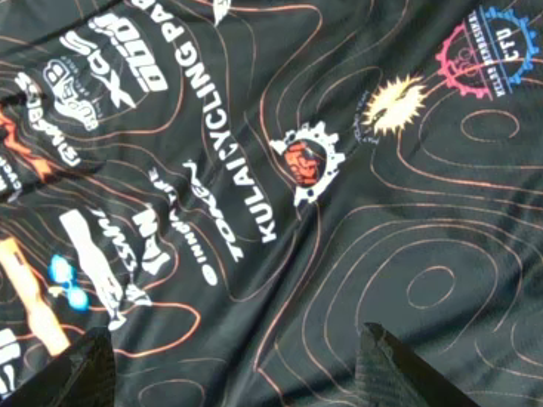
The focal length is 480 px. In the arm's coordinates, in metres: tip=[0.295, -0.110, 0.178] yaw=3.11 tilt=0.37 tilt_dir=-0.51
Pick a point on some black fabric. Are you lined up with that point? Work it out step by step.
Black fabric: pixel (225, 139)
Where the gripper would land: (345, 166)
Gap right in the image: about -0.071 m
Gap up in the image: about 0.011 m
Image right, in the arm's axes = (cos(yaw), sin(yaw)) = (cos(3.11), sin(3.11)) = (-1.000, 0.032)
Image up, in the arm's axes = (-sin(yaw), cos(yaw)) = (-0.032, -1.000)
Move = gap right * image right + gap up * image up = -0.071 * (-1.000, 0.032) + 0.011 * (-0.032, -1.000) = (0.071, -0.013) m
New position = tip + move = (0.295, -0.110) + (0.071, -0.013) = (0.366, -0.123) m
Length of the move = sqrt(0.071^2 + (-0.013)^2) = 0.072 m
Lined up (within 0.02 m)? 0.072 >= 0.02, so no
